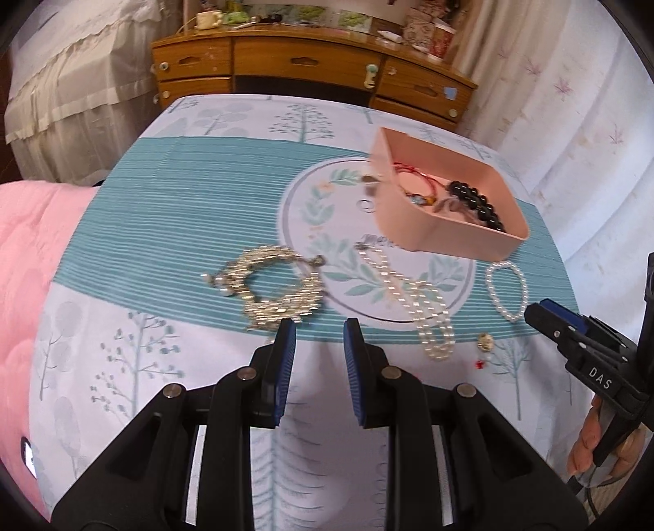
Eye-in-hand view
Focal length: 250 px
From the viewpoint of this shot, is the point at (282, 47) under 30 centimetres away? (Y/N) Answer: N
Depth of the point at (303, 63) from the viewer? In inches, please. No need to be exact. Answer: 26 inches
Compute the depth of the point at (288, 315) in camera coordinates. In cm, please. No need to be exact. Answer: 16 centimetres
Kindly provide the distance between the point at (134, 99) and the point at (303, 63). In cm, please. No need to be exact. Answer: 71 centimetres
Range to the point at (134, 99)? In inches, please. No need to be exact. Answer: 26 inches
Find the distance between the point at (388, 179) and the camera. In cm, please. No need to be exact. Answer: 21 centimetres
